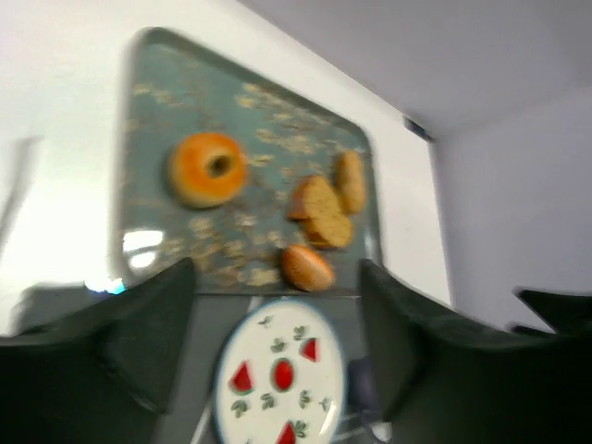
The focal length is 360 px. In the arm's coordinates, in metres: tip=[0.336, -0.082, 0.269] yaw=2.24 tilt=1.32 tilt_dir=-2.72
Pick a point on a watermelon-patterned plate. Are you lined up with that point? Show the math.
Watermelon-patterned plate: pixel (280, 379)
Going straight down, the gripper lands at: (89, 311)
Offset right in the picture ≈ 0.230 m
Offset up in the picture ≈ -0.064 m
Picture right, in the arm's axes = (cos(yaw), sin(yaw)) = (cos(2.24), sin(2.24)) = (-0.620, 0.784)
Picture up, in the arm's axes = (-sin(yaw), cos(yaw)) = (-0.784, -0.620)
Move = offset right × picture right + offset up × picture up = 0.230 × (-0.620, 0.784) + (-0.064) × (-0.784, -0.620) = (-0.092, 0.220) m
Target = tip + move = (0.336, -0.082) + (-0.092, 0.220) = (0.244, 0.138) m
Length of the move = √((-0.092)² + 0.220²) = 0.238 m
Lined up (within 0.02 m)? 0.238 ≥ 0.02, so no
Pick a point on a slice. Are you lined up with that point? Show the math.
Slice: pixel (241, 384)
Going straight down, the gripper lands at: (89, 311)
Offset right in the picture ≈ 0.170 m
Offset up in the picture ≈ -0.067 m
Picture right, in the arm's axes = (cos(yaw), sin(yaw)) = (cos(2.24), sin(2.24)) = (-0.620, 0.784)
Picture up, in the arm's axes = (-sin(yaw), cos(yaw)) = (-0.784, -0.620)
Move = offset right × picture right + offset up × picture up = 0.170 × (-0.620, 0.784) + (-0.067) × (-0.784, -0.620) = (-0.053, 0.175) m
Target = tip + move = (0.336, -0.082) + (-0.053, 0.175) = (0.283, 0.093) m
Length of the move = √((-0.053)² + 0.175²) = 0.183 m
Lined up (within 0.02 m)? 0.183 ≥ 0.02, so no
